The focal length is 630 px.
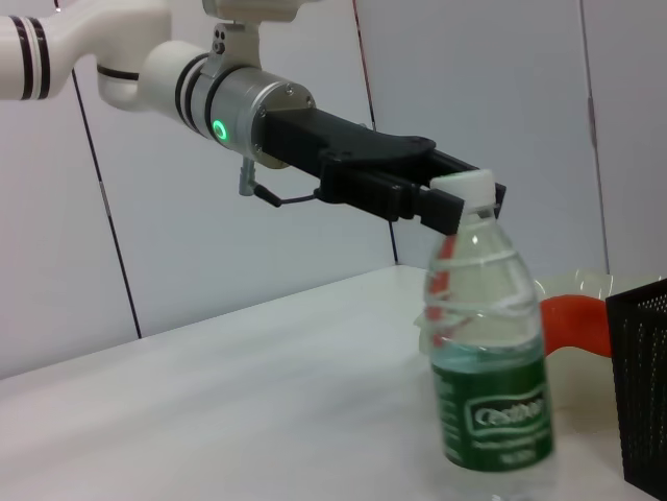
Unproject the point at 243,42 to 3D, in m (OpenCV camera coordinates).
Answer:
(-0.064, -0.138, 0.417)

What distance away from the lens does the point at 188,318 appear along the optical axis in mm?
898

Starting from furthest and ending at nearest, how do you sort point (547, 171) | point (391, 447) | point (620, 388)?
1. point (547, 171)
2. point (391, 447)
3. point (620, 388)

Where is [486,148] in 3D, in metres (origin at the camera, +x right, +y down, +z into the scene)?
(0.176, -0.125, 0.765)

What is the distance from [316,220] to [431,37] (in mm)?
311

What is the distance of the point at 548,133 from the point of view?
673 millimetres

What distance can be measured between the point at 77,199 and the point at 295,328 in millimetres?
335

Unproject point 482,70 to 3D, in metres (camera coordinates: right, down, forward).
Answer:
(0.164, -0.211, 0.739)

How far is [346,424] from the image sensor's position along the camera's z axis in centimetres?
49.5

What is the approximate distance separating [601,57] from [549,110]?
81mm

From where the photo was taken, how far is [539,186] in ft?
2.30

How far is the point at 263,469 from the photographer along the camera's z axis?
1.473ft

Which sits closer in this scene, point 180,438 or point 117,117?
point 180,438

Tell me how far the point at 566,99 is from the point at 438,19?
0.22 meters

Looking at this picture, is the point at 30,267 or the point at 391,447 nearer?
the point at 391,447

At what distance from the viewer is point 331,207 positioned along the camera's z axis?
3.158 feet

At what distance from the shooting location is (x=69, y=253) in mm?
831

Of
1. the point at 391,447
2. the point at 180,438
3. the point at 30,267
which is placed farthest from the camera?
the point at 30,267

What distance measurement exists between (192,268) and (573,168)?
52.0 centimetres

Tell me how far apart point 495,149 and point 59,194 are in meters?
0.55

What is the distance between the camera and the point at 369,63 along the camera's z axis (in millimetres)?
948

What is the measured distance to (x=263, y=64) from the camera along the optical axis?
897 millimetres
